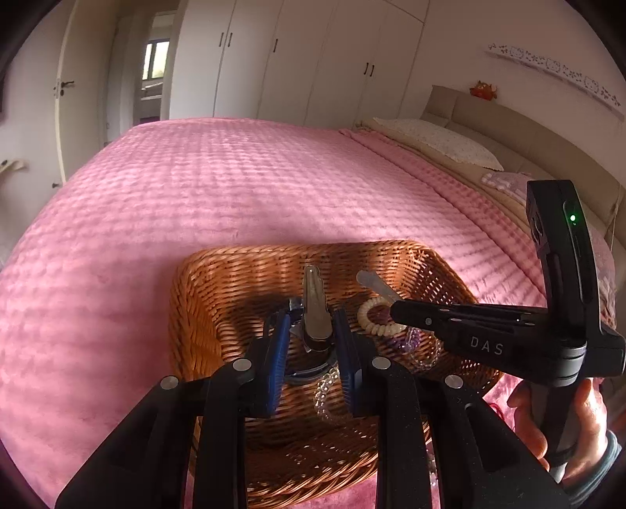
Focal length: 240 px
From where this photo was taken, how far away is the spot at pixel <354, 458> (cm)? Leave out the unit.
10
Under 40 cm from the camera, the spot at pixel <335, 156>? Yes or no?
no
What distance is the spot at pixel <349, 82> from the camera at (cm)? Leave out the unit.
168
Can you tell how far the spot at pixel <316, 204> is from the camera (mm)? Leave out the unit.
430
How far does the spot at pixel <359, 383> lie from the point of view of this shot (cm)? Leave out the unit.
7
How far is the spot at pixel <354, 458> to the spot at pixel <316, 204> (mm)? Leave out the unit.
393
